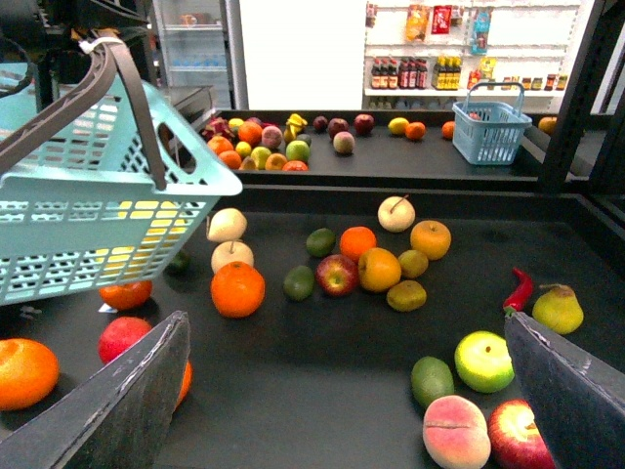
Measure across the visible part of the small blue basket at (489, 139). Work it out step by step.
Actual size ≈ 25.2 cm
Edge pixels: (455, 123), (531, 123)
Size in pixels = 531 - 455 = 76 px
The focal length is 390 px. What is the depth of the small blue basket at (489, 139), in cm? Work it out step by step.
Depth = focal length × actual size / size in pixels = 390 × 25.2 / 76 = 129.3 cm
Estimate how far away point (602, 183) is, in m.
0.993
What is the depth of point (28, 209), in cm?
35.0
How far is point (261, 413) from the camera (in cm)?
54.0
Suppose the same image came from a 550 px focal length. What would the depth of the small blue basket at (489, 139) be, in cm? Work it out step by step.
Depth = focal length × actual size / size in pixels = 550 × 25.2 / 76 = 182.4 cm
